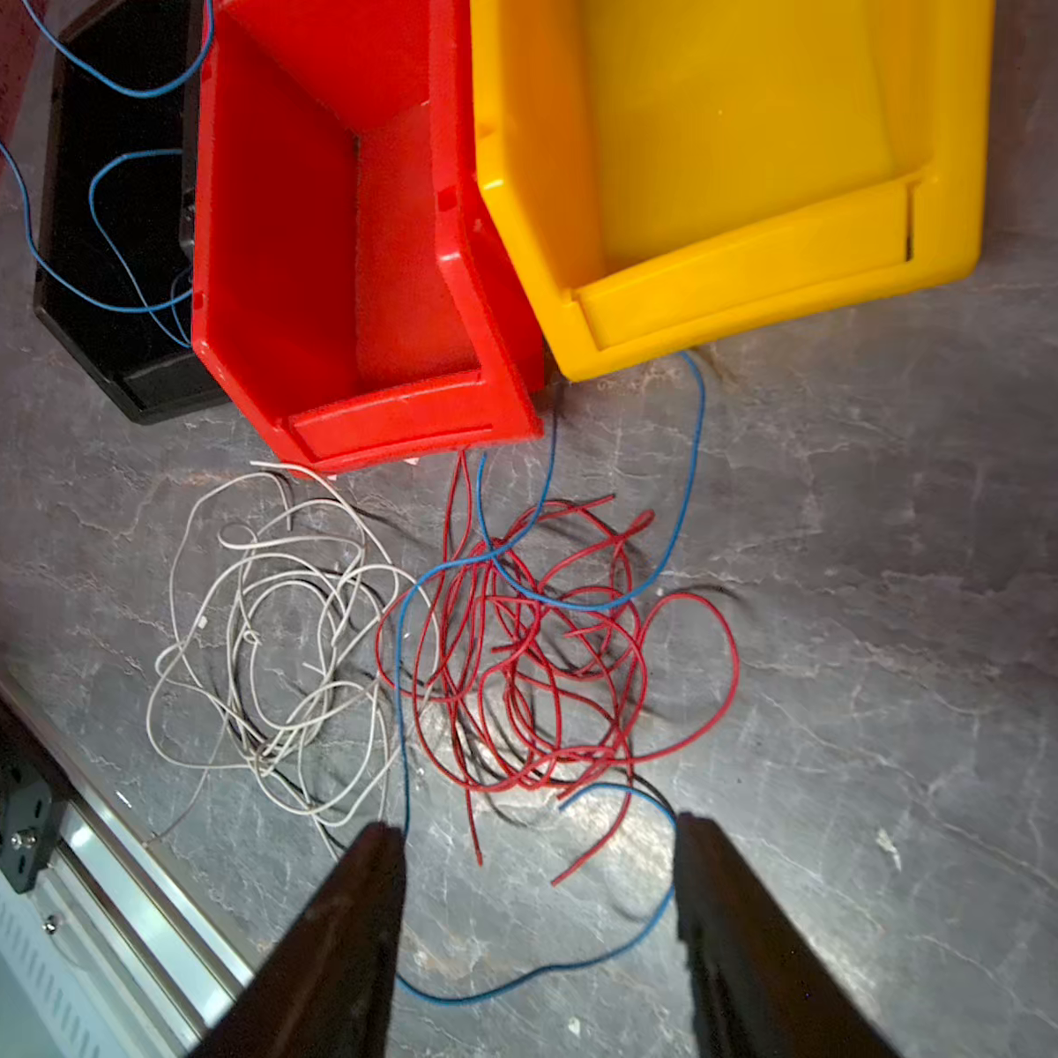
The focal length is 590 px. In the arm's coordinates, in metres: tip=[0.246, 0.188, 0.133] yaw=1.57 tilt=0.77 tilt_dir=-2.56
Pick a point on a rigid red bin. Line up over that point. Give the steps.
Rigid red bin: at (367, 332)
Where the gripper would land: (701, 730)
Error right in the picture ≈ -0.150 m
Error up in the picture ≈ 0.161 m
Picture right, in the arm's axes = (cos(yaw), sin(yaw)) = (cos(1.57), sin(1.57)) = (0.001, 1.000)
Picture up, in the arm's axes = (-sin(yaw), cos(yaw)) = (-1.000, 0.001)
Move = error right × picture right + error up × picture up = -0.150 × (0.001, 1.000) + 0.161 × (-1.000, 0.001) = (-0.161, -0.150) m
Goal = tip + move = (0.246, 0.188) + (-0.161, -0.150) = (0.085, 0.038) m
Length of the move = √((-0.161)² + (-0.150)²) = 0.220 m
Already lined up (within 0.02 m)? 0.220 ≥ 0.02, so no
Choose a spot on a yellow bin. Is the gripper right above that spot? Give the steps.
Yellow bin: at (731, 160)
Where the gripper would land: (701, 730)
Error right in the picture ≈ 0.020 m
Error up in the picture ≈ 0.188 m
Picture right, in the arm's axes = (cos(yaw), sin(yaw)) = (cos(1.57), sin(1.57)) = (0.001, 1.000)
Picture up, in the arm's axes = (-sin(yaw), cos(yaw)) = (-1.000, 0.001)
Move = error right × picture right + error up × picture up = 0.020 × (0.001, 1.000) + 0.188 × (-1.000, 0.001) = (-0.188, 0.020) m
Goal = tip + move = (0.246, 0.188) + (-0.188, 0.020) = (0.058, 0.208) m
Length of the move = √((-0.188)² + 0.020²) = 0.189 m
Lined up (within 0.02 m)? 0.189 ≥ 0.02, so no
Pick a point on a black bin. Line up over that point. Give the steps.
Black bin: at (131, 38)
Where the gripper would land: (701, 730)
Error right in the picture ≈ -0.252 m
Error up in the picture ≈ 0.301 m
Picture right, in the arm's axes = (cos(yaw), sin(yaw)) = (cos(1.57), sin(1.57)) = (0.001, 1.000)
Picture up, in the arm's axes = (-sin(yaw), cos(yaw)) = (-1.000, 0.001)
Move = error right × picture right + error up × picture up = -0.252 × (0.001, 1.000) + 0.301 × (-1.000, 0.001) = (-0.301, -0.252) m
Goal = tip + move = (0.246, 0.188) + (-0.301, -0.252) = (-0.055, -0.064) m
Length of the move = √((-0.301)² + (-0.252)²) = 0.393 m
Already lined up (within 0.02 m)? 0.393 ≥ 0.02, so no
